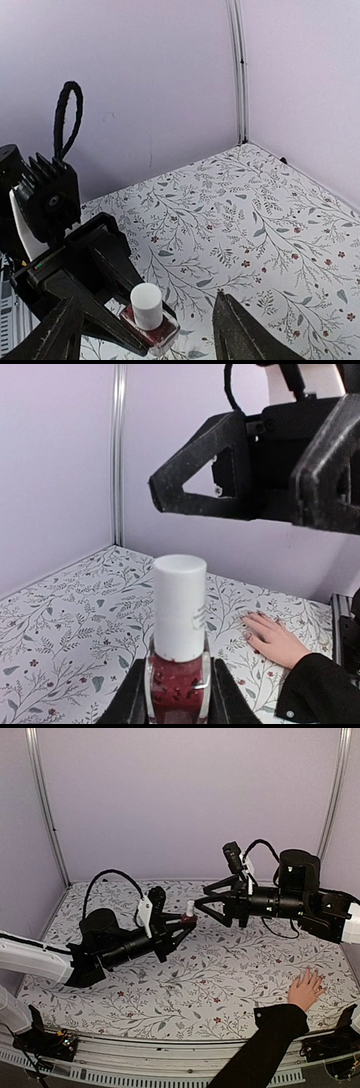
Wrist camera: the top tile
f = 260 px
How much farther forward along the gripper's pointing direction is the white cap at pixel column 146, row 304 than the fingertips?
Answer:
1.2 centimeters
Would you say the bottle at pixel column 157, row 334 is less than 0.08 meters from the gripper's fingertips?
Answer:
yes
